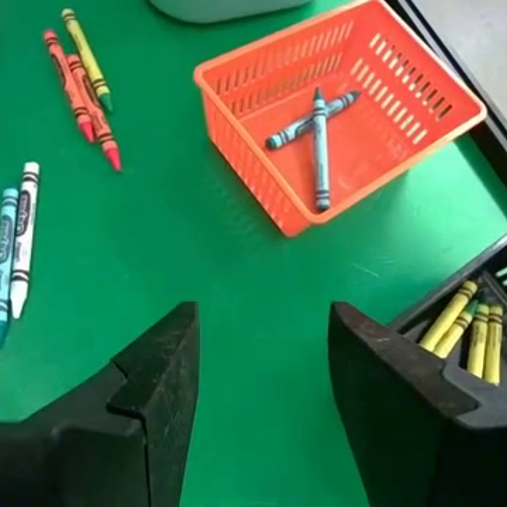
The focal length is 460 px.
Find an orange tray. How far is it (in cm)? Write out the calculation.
Position in the image: (373, 64)
Endpoints: (229, 166), (421, 41)
Size in pixels = sqrt((421 - 229)^2 + (166 - 41)^2) = 229 px
True size: about 15.1 cm
Depth = focal length * true size / size in pixels = 460 * 15.1 / 229 = 30.3 cm
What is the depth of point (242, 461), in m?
0.235
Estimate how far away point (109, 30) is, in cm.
32.8
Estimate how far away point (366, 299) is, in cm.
28.3
